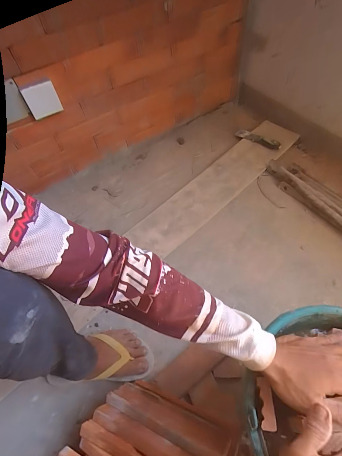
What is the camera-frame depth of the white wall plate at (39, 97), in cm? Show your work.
Edges: (34, 84), (48, 116)
Real size across the view ≈ 9.8 cm
Size in pixels = √((48 - 34)² + (116 - 84)²) = 35 px
Focal length ≈ 260 px
Distance = focal length · real size / size in pixels = 260 · 9.8 / 35 = 72.8 cm
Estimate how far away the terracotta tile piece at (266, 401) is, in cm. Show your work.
Edges: (263, 376), (269, 432)
Real size across the view ≈ 7.9 cm
Size in pixels = √((269 - 263)² + (432 - 376)²) = 56 px
Distance = focal length · real size / size in pixels = 260 · 7.9 / 56 = 36.7 cm
